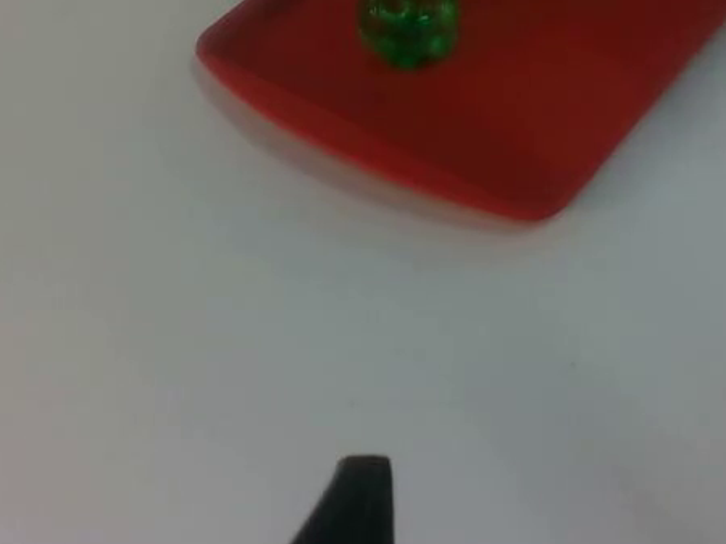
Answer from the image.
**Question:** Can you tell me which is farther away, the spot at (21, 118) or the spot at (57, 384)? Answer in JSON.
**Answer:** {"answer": "spot at (21, 118)"}

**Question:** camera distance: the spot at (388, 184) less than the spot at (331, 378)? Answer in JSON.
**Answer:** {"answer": false}

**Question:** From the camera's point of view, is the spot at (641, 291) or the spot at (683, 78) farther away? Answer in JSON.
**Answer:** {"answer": "spot at (683, 78)"}

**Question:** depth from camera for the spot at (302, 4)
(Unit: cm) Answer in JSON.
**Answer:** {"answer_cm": 64.0}

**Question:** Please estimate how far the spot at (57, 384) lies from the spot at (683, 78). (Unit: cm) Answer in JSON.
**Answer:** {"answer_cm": 38.5}

